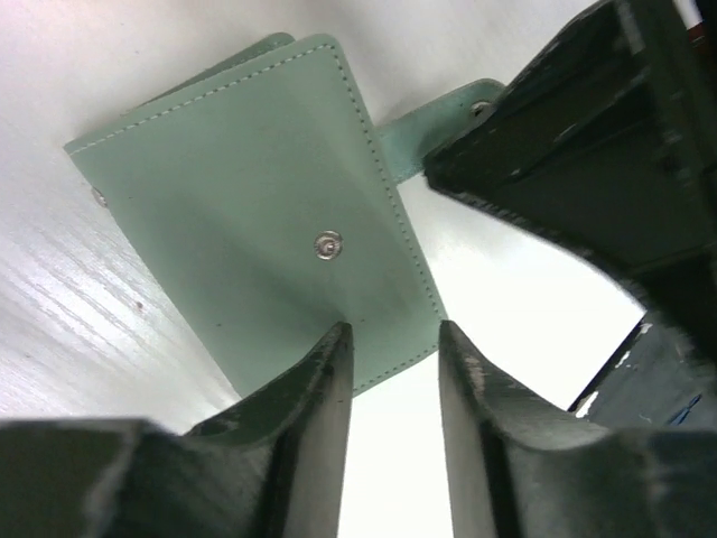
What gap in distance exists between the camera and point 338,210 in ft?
0.468

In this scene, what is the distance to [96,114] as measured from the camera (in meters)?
0.144

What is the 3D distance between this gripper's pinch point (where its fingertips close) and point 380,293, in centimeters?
1.4

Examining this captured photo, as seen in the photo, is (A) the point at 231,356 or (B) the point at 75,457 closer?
(B) the point at 75,457

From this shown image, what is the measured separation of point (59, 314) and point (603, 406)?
0.232 meters

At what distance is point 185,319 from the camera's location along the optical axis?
0.146 m

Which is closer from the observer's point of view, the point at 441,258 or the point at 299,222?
the point at 299,222

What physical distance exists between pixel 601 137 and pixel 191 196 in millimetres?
106

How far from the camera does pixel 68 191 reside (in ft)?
0.475

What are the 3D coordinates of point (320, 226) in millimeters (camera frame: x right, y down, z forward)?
(-11, -12, 143)

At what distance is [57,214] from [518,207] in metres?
0.130

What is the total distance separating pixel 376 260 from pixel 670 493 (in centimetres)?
12.4

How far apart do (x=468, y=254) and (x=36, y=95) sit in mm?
148

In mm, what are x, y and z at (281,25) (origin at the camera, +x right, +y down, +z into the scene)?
(-24, -77, 154)

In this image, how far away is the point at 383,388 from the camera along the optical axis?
0.190 meters

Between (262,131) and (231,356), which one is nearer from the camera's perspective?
(262,131)

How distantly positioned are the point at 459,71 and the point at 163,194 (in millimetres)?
113

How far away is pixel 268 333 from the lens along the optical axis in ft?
0.498

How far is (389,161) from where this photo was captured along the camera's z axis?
0.166 m

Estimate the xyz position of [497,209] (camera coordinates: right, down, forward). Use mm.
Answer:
(40, -17, 136)

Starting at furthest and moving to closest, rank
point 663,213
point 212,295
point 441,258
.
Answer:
point 441,258 > point 212,295 > point 663,213

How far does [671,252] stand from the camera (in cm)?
9.7

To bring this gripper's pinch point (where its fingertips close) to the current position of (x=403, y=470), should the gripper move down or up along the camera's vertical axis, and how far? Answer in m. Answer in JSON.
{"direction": "down", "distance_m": 0.065}

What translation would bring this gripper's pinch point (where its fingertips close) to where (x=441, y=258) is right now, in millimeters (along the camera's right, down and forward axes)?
(22, -23, 39)

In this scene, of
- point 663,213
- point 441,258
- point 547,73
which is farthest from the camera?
point 441,258

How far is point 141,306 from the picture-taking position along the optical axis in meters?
0.156

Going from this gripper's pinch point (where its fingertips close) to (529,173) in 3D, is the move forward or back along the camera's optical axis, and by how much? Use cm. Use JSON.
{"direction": "back", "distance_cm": 2.0}
